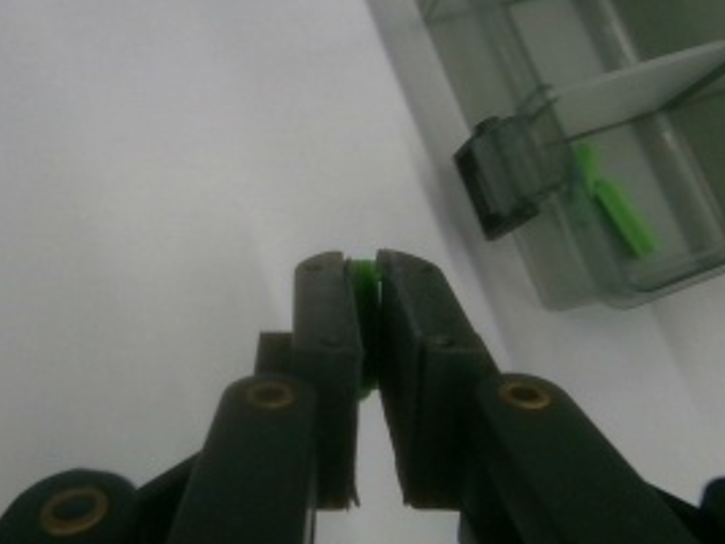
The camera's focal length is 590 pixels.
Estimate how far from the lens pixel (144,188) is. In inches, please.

Pixel (144,188) sits about 6 inches away.

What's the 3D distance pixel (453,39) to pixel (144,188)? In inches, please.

They're about 4 inches apart.

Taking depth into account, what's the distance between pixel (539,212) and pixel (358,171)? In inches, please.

Approximately 2 inches.

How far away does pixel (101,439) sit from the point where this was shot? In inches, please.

Its depth is about 6 inches.

